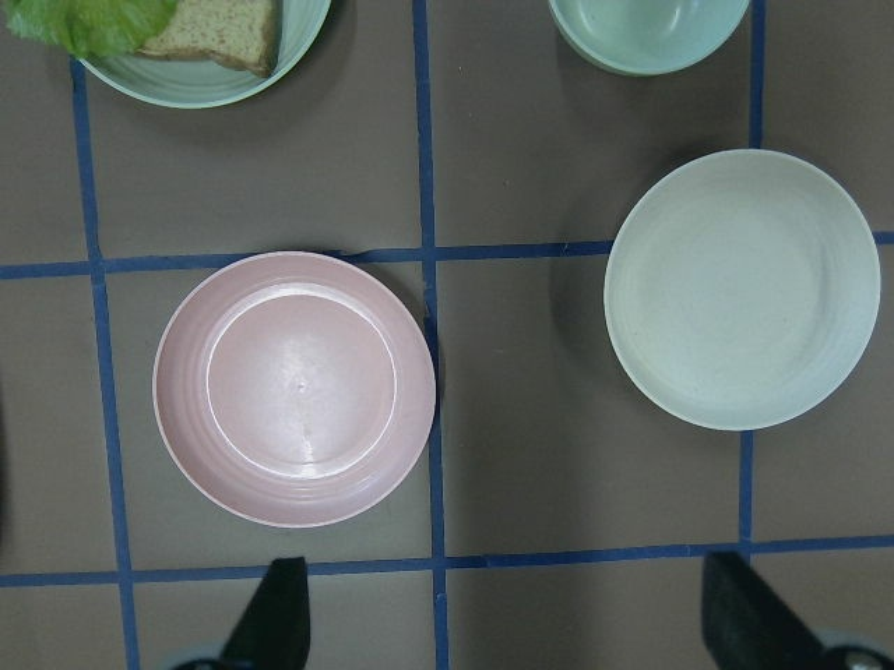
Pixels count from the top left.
**moving the gripper right: does that increase its distance from the cream plate at (741, 288)?**
nope

**what's the camera-frame offset from the cream plate at (741, 288) to the pink plate at (294, 387) (left/right, up/down, forward/back)? In metres, please. Roughly is fine.**
left by 0.34 metres / down by 0.07 metres / forward by 0.01 metres

